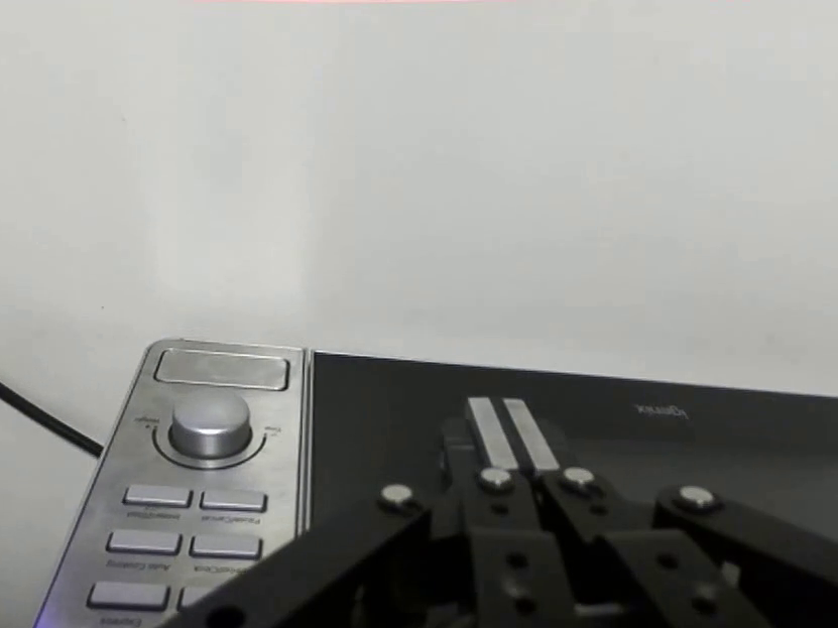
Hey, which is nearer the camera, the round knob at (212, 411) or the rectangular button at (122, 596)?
The rectangular button
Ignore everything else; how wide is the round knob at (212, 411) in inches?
~1.2 in
